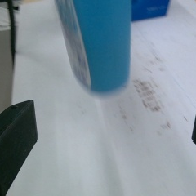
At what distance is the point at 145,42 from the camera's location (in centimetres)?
39.7

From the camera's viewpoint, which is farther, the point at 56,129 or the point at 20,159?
the point at 56,129

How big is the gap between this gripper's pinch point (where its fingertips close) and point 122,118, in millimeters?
176

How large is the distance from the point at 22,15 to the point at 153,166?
0.519 meters

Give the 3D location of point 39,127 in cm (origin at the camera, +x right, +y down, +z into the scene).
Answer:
(-9.3, 4.8, 28.3)

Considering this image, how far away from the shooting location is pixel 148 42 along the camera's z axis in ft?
1.300

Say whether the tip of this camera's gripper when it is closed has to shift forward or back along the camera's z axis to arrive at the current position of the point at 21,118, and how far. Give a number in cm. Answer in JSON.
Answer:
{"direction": "back", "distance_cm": 3.2}

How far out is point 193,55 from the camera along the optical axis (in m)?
0.365

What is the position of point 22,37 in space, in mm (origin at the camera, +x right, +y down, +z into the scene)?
(-189, -152, 442)

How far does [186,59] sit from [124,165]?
250 mm

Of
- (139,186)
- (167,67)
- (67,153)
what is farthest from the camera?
(167,67)

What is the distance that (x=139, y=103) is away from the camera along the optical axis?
30.0 centimetres

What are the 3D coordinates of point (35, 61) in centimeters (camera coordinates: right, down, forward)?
(-13.5, -7.8, 38.2)

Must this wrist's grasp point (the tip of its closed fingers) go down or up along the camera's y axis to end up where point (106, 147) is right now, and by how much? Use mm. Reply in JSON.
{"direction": "down", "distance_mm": 65}

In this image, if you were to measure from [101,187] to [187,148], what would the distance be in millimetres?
130

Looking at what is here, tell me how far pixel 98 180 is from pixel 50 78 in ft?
0.686

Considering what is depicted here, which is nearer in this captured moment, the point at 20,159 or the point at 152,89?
the point at 20,159

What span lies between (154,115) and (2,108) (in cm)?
111.9

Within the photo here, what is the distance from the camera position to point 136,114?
0.287m

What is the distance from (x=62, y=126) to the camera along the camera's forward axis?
0.281m

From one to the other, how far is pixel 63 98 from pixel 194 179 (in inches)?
9.08

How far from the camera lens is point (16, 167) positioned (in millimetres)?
77

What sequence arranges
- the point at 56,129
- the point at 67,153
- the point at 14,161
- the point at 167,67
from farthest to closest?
the point at 167,67, the point at 56,129, the point at 67,153, the point at 14,161

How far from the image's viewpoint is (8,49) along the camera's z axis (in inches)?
59.64

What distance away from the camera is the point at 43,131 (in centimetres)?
27.8

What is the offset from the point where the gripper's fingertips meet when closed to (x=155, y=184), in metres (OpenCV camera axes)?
(0.064, 0.104, 0.111)

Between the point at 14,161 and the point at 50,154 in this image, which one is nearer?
the point at 14,161
